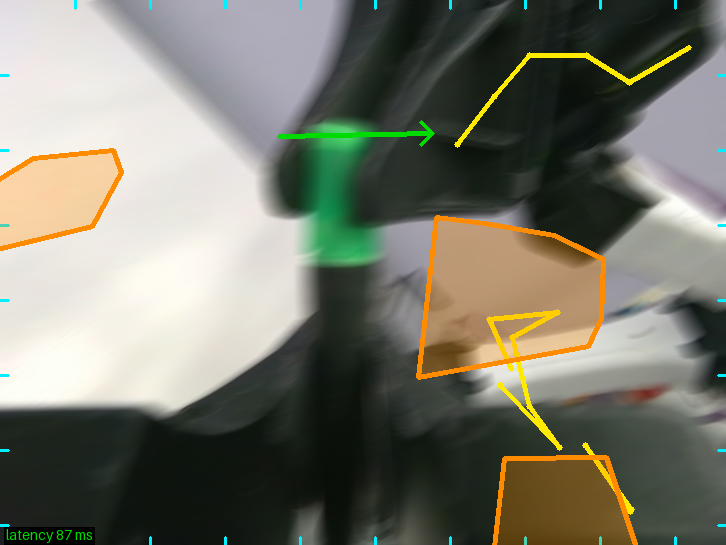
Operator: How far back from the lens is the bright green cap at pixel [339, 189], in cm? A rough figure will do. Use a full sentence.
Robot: The bright green cap at pixel [339, 189] lies at roughly 11 centimetres from the camera.
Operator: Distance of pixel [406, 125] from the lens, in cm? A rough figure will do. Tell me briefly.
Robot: The distance from the camera to pixel [406, 125] is 11 centimetres.
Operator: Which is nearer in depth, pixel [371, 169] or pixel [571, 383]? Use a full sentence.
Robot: Comparing how far pixel [371, 169] and pixel [571, 383] are from the camera, the nearer is pixel [371, 169].
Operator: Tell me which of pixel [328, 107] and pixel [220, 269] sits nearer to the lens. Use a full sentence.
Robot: In the depth comparison of pixel [328, 107] and pixel [220, 269], the closer one is pixel [328, 107].
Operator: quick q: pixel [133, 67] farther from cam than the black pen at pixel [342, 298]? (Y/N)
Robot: Y
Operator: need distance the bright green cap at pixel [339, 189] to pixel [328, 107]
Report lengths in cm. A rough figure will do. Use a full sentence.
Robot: The actual distance between the bright green cap at pixel [339, 189] and pixel [328, 107] is close to 3 centimetres.
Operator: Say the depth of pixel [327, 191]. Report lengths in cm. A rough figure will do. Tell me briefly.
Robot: Looking through the camera, pixel [327, 191] is about 11 centimetres away.
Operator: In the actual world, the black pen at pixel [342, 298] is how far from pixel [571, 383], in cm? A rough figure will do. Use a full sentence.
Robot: The segment joining the black pen at pixel [342, 298] and pixel [571, 383] has a length of 36 centimetres.
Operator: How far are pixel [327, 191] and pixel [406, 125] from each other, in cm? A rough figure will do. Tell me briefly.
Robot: Going straight from pixel [327, 191] to pixel [406, 125] covers 3 centimetres.
